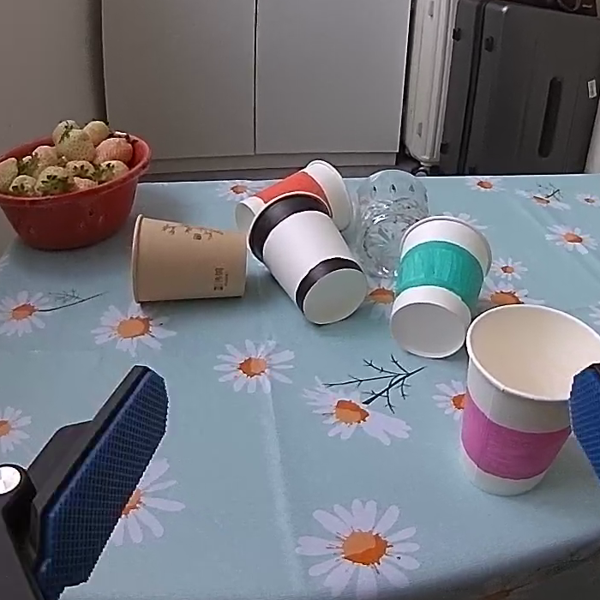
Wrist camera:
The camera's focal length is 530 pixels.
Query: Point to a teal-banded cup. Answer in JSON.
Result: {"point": [436, 281]}
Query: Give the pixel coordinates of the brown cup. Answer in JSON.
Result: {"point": [188, 258]}
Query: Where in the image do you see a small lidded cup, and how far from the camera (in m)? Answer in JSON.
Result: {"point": null, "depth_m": null}
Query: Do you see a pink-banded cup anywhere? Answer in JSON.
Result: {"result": true}
